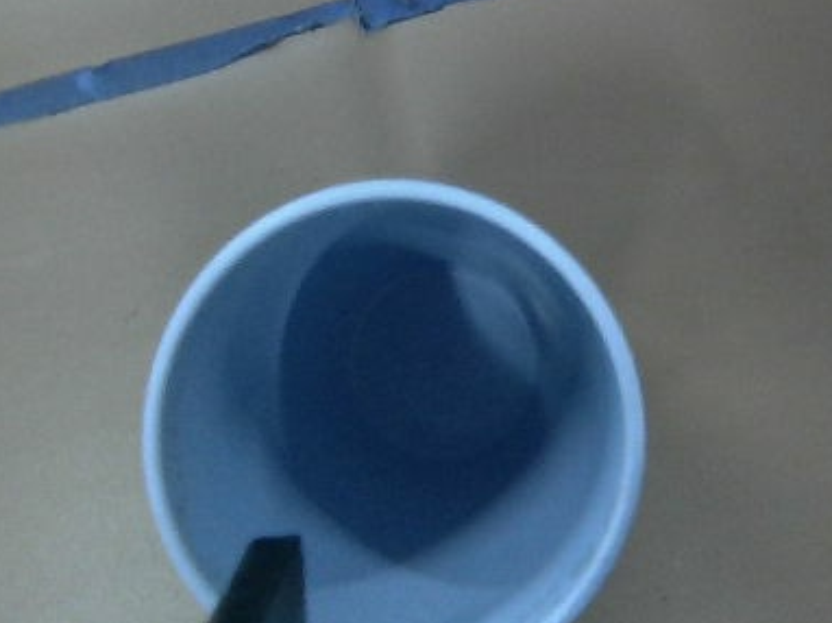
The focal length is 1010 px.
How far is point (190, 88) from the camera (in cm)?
26.4
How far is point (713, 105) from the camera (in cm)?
25.9
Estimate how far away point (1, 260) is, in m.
0.264
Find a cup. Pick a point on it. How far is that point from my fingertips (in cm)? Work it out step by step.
Where the fingertips would meet: at (593, 551), depth: about 16.0 cm
Cup: at (395, 382), depth: about 25.6 cm
Ahead = object depth - fingertip depth = 25.6 - 16.0 = 9.6 cm
Right of the fingertips: about -4.3 cm
Down from the fingertips: about -0.8 cm
Distance = sqrt(ahead^2 + right^2 + down^2) = sqrt(9.6^2 + (-4.3)^2 + (-0.8)^2) = 10.5 cm
